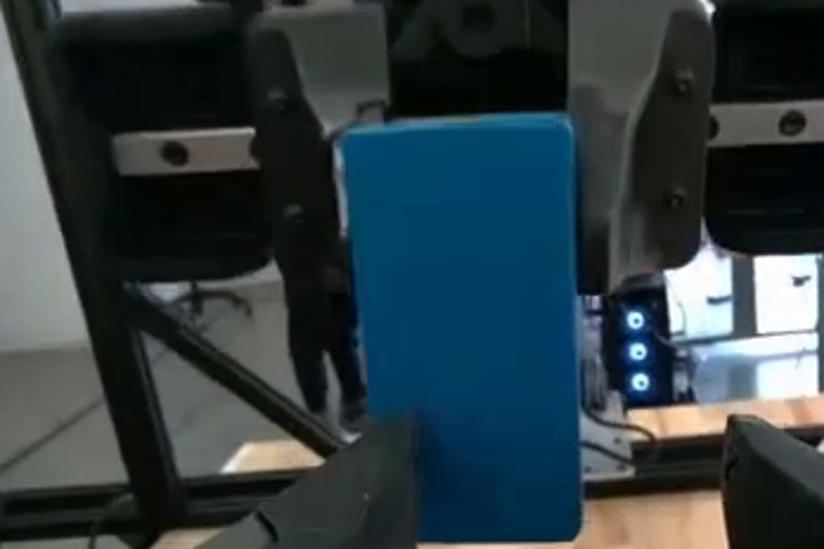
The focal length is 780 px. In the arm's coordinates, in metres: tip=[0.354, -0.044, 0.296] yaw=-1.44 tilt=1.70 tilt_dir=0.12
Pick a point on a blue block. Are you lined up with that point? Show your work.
Blue block: pixel (462, 183)
Going straight down, the gripper lands at: (588, 448)
Gap right in the picture ≈ -0.014 m
Gap up in the picture ≈ 0.001 m
Picture right, in the arm's axes = (cos(yaw), sin(yaw)) = (cos(-1.44), sin(-1.44)) = (0.130, -0.991)
Picture up, in the arm's axes = (-sin(yaw), cos(yaw)) = (0.991, 0.130)
Move = gap right × picture right + gap up × picture up = -0.014 × (0.130, -0.991) + 0.001 × (0.991, 0.130) = (-0.001, 0.014) m
Goal = tip + move = (0.354, -0.044) + (-0.001, 0.014) = (0.353, -0.030) m
Length of the move = √((-0.001)² + 0.014²) = 0.014 m
Lined up (within 0.02 m)? 0.014 < 0.02, so yes
